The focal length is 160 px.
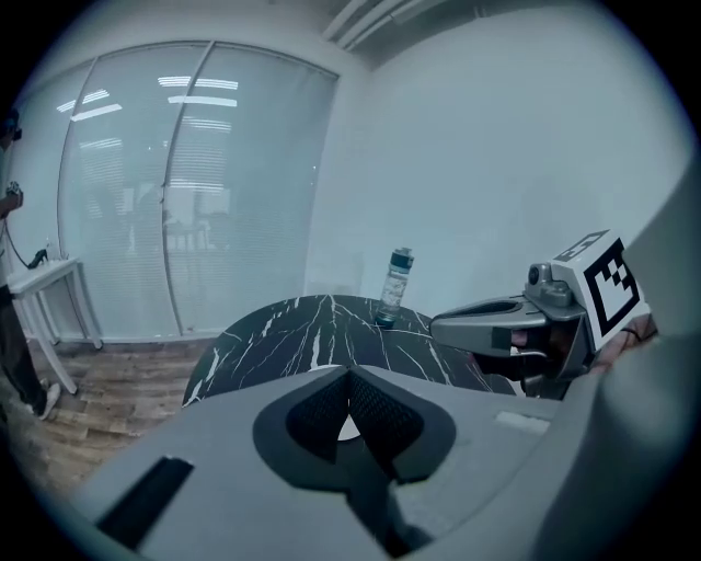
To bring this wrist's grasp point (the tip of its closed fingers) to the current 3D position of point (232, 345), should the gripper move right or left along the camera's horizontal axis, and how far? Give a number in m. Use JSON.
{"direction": "left", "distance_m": 0.278}

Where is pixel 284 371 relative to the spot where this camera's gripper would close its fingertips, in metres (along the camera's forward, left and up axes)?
(0.184, 0.141, -0.129)

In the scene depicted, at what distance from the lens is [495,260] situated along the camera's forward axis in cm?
51.0

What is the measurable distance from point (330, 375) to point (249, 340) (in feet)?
1.18

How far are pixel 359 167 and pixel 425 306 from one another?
1055 mm

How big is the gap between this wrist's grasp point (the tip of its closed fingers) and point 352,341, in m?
0.34

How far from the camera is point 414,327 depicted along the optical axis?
0.55 meters

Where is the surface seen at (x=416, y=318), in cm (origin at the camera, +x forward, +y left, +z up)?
(61.6, -25.9, -14.8)

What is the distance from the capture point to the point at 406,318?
23.90 inches

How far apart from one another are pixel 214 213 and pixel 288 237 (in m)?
0.56

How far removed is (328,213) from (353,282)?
62.3 cm

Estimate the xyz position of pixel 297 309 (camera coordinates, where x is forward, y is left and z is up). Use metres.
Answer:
(0.527, 0.176, -0.095)

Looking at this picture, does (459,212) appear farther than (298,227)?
No

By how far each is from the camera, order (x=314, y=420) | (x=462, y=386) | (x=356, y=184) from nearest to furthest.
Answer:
(x=314, y=420), (x=462, y=386), (x=356, y=184)

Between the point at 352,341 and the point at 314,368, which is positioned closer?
the point at 314,368

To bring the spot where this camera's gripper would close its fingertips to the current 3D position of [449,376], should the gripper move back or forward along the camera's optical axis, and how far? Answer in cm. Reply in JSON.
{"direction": "forward", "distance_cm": 23.4}

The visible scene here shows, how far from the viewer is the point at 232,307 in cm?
115.0

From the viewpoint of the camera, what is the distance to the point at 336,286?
3.877 ft

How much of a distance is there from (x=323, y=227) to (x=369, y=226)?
18.18 inches

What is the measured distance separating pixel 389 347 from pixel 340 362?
0.15 meters

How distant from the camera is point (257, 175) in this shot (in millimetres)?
945

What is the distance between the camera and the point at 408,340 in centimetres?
47.1

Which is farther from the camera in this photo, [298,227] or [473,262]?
[298,227]

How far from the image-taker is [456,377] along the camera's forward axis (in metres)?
0.34

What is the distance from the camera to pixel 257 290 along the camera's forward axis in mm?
1224

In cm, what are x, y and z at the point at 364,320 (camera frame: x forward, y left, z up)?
(54.2, -4.5, -13.3)

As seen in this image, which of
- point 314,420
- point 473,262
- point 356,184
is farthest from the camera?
point 356,184
